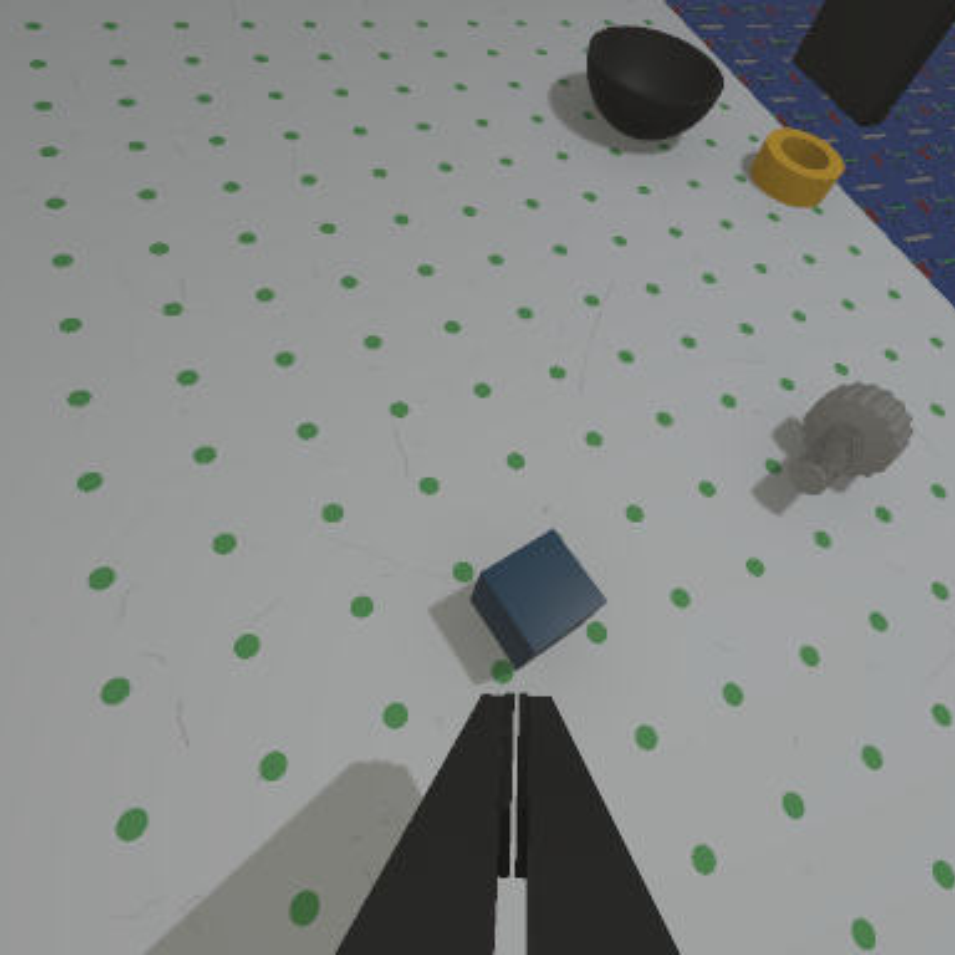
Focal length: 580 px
TCP to the bowl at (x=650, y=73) along tool axis - 30.1 cm
TCP to the roll of tape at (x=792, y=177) along tool axis - 25.6 cm
TCP to the cube along tool axis - 4.4 cm
TCP to the surface at (x=162, y=312) along tool axis - 12.1 cm
TCP to the bolt along tool axis - 11.7 cm
